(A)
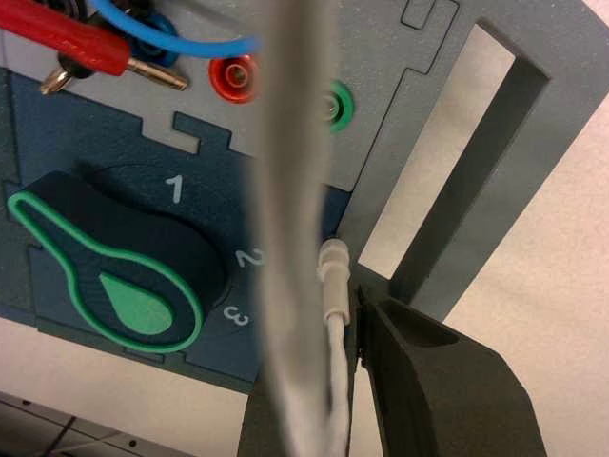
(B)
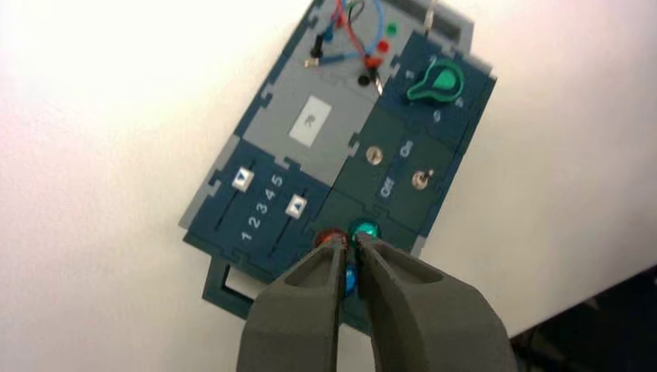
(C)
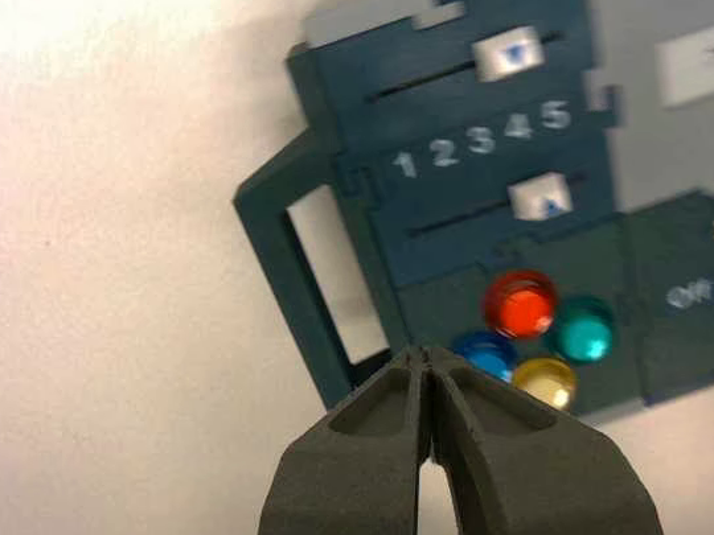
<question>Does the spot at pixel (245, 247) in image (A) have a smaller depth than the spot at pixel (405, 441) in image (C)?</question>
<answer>no</answer>
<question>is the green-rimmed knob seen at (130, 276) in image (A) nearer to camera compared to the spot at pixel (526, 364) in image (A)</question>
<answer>yes</answer>
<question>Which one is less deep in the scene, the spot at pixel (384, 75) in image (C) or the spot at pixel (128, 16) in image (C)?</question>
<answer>spot at pixel (384, 75) in image (C)</answer>
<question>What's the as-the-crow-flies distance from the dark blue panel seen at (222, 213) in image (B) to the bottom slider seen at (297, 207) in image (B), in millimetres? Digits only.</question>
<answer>69</answer>
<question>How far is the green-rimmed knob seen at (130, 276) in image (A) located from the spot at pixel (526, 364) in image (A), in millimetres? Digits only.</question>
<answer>247</answer>
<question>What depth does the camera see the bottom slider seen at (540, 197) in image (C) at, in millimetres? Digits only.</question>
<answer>223</answer>
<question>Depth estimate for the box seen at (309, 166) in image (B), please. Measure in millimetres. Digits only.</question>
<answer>332</answer>
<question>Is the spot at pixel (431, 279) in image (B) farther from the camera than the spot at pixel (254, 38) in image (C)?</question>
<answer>no</answer>
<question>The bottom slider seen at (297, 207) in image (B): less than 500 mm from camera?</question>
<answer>yes</answer>
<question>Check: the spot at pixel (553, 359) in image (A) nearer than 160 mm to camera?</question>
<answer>no</answer>
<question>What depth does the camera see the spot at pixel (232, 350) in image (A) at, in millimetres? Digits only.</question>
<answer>164</answer>
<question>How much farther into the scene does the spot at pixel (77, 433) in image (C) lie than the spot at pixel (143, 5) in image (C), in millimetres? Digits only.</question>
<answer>99</answer>
